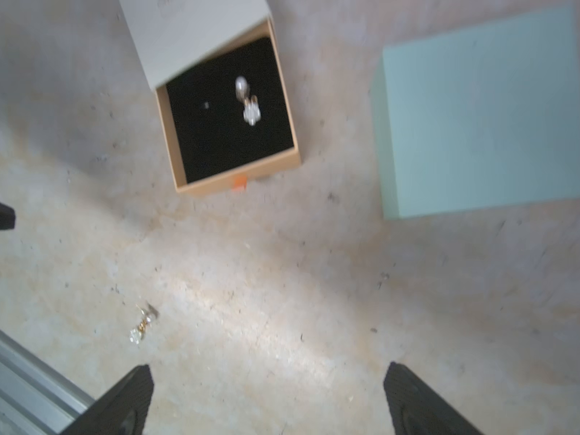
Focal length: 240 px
Depth check: is the spot at pixel <554, 419> in front of the mint box located at <484, 113> from the camera's point of view? Don't guess: give "unknown" if it isn't shown.
Answer:
No
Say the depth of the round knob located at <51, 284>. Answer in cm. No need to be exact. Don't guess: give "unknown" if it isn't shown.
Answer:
unknown
Which has the larger depth value, the spot at pixel <195, 390> or the spot at pixel <495, 70>?
Answer:
The spot at pixel <195, 390>
Give an estimate of the distance between the spot at pixel <497, 189> and the jewelry box located at <191, 37>. Answer in cm. No need to be exact. Don't guess: give "unknown" if it isn't shown.
Answer:
~20 cm
What is the distance between the spot at pixel <394, 343> and the spot at pixel <464, 169>, measured point to point? Answer in cm. No need to be exact.
Answer:
~11 cm
